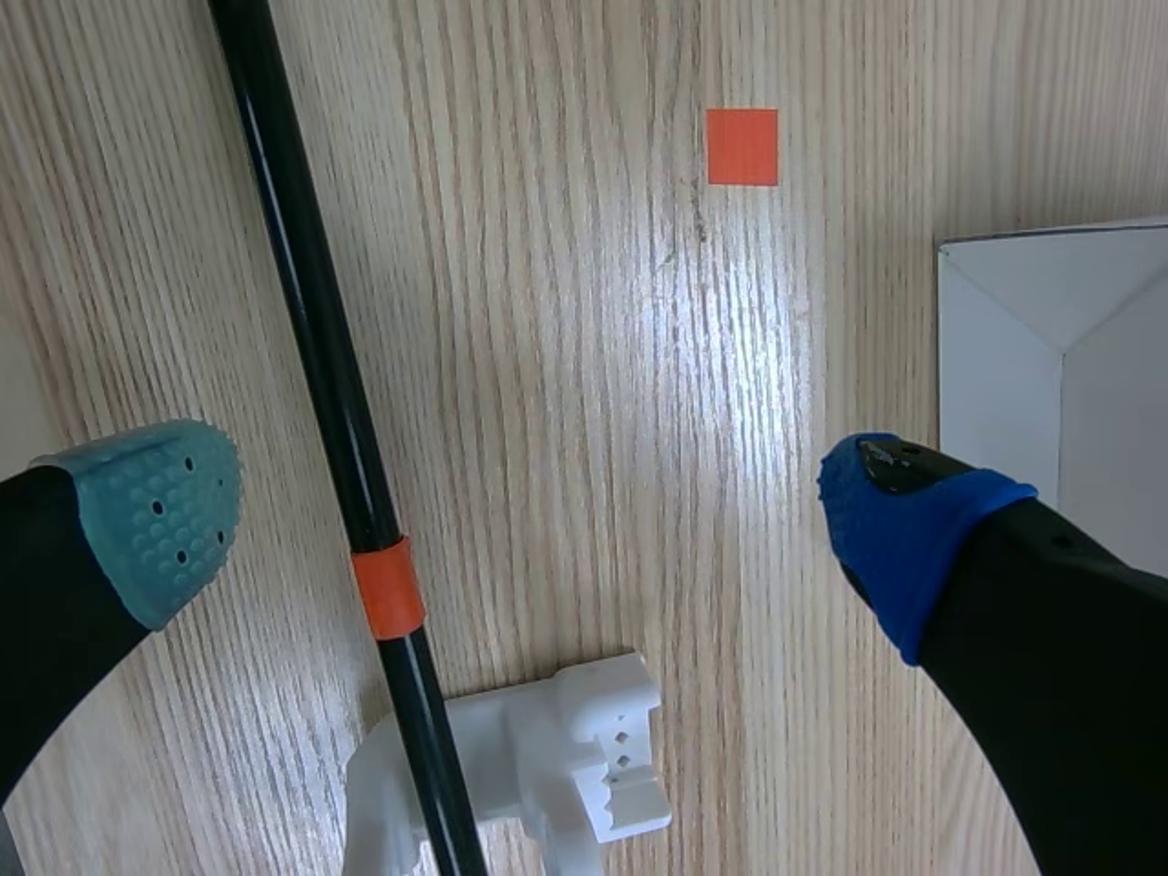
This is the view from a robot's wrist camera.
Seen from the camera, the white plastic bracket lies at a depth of 183 mm.
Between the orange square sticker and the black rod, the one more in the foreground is the black rod.
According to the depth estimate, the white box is 172 mm from the camera.
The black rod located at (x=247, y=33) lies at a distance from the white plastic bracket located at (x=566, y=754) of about 179 mm.
